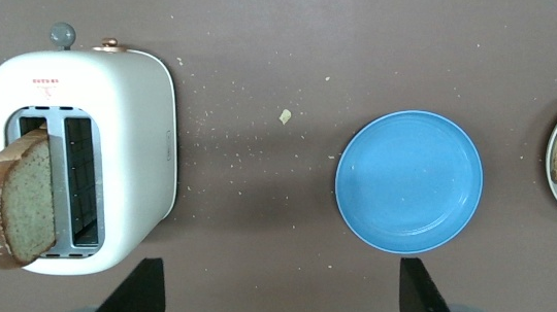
Fingertips to the bread slice at <14, 224>: how far (centimeters)? 28.4 centimetres
